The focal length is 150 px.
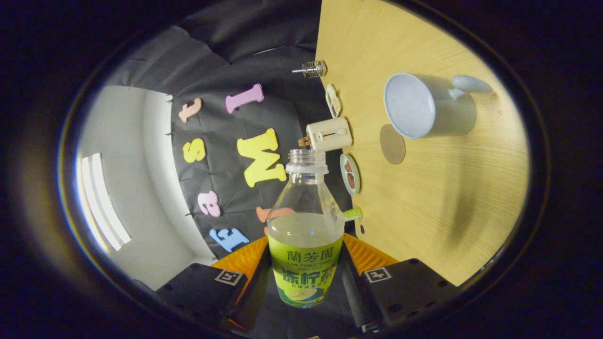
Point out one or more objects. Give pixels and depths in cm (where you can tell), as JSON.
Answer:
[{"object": "pale cup", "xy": [426, 106]}, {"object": "round brown coaster", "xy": [392, 144], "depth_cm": 34.1}, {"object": "bottle", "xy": [305, 235], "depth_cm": 8.6}, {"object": "small cream toaster", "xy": [329, 134], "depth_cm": 56.1}]

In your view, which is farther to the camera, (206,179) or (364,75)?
(206,179)

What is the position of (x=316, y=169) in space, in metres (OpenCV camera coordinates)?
(0.007, -0.002, 0.099)

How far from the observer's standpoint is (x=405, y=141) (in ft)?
0.921

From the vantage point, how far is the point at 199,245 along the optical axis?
116.6cm

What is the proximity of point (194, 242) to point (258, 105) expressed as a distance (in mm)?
1737

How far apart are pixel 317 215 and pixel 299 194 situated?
0.063ft

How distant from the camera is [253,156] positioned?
934mm

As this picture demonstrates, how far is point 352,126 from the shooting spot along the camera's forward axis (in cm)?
57.8

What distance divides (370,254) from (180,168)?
1485 millimetres

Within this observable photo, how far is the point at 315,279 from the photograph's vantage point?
8.8 cm

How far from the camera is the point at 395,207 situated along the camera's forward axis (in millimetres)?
389

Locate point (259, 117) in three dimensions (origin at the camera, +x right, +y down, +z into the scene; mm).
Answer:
(-297, -406, 879)

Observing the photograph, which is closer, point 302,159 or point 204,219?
point 302,159

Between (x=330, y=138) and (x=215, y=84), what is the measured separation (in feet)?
3.583

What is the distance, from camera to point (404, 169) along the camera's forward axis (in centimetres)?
31.7

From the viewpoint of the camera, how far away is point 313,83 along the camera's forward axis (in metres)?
0.803

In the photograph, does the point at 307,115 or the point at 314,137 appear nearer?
the point at 314,137
